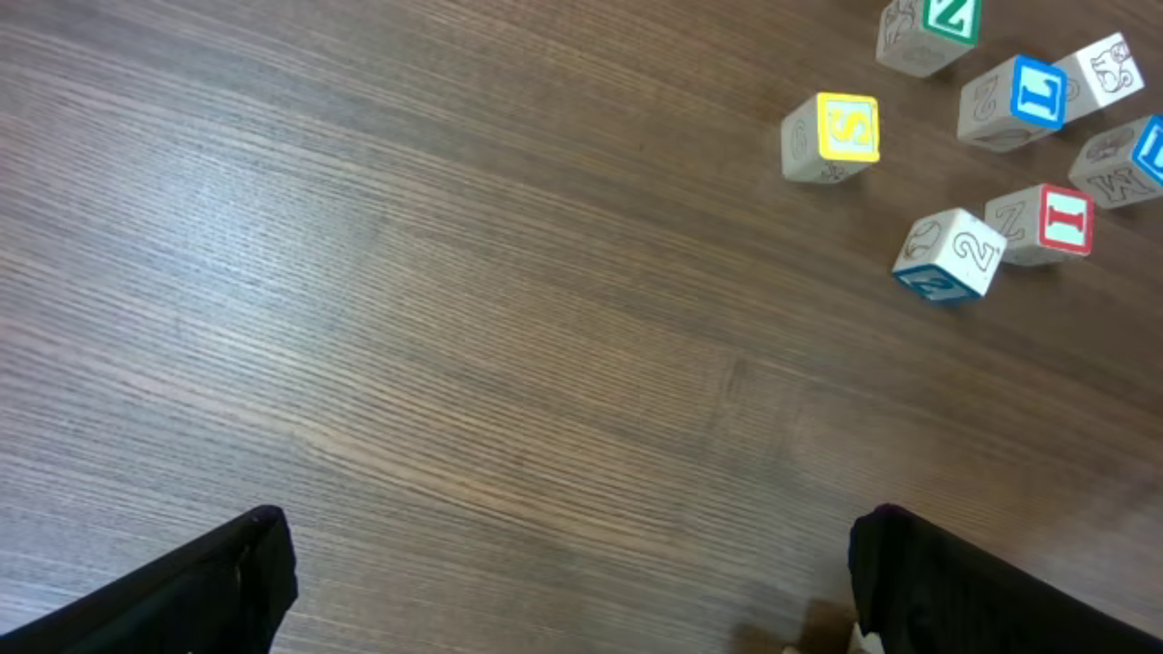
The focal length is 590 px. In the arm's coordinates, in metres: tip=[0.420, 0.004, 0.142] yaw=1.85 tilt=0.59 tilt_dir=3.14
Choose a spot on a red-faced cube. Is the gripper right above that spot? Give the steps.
Red-faced cube: pixel (1043, 217)
Where the gripper would land: (513, 447)
Error right in the image ~ 0.240 m
Error up in the image ~ 0.106 m
Image right, in the arm's axes = (cos(yaw), sin(yaw)) = (cos(1.85), sin(1.85)) = (-0.276, 0.961)
Image up, in the arm's axes = (-sin(yaw), cos(yaw)) = (-0.961, -0.276)
Move = error right * image right + error up * image up = 0.240 * (-0.276, 0.961) + 0.106 * (-0.961, -0.276) = (-0.168, 0.201) m
Goal = tip + move = (0.420, 0.004) + (-0.168, 0.201) = (0.252, 0.205) m
Distance to move = sqrt((-0.168)**2 + 0.201**2) = 0.262 m
Lined up (within 0.02 m)? 0.262 >= 0.02, so no
